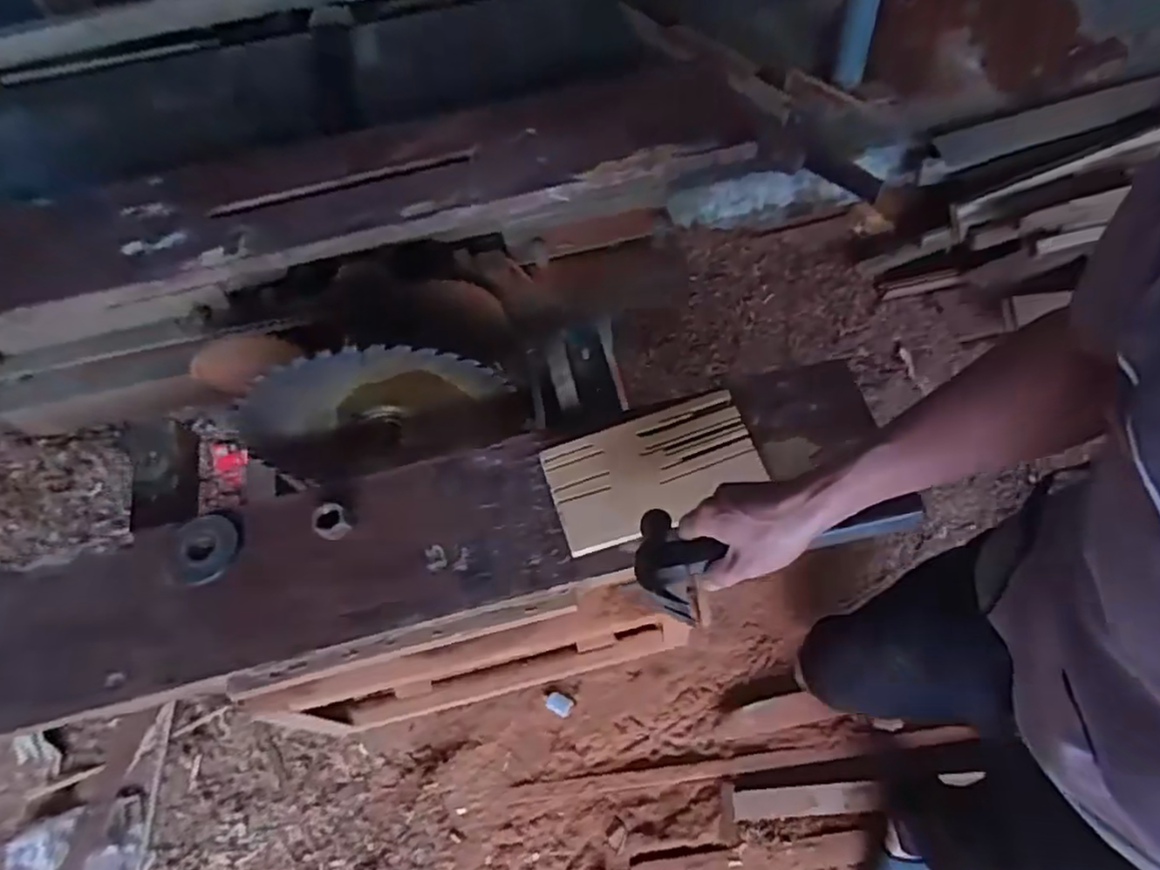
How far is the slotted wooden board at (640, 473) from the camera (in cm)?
71.9
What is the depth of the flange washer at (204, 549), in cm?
71.1
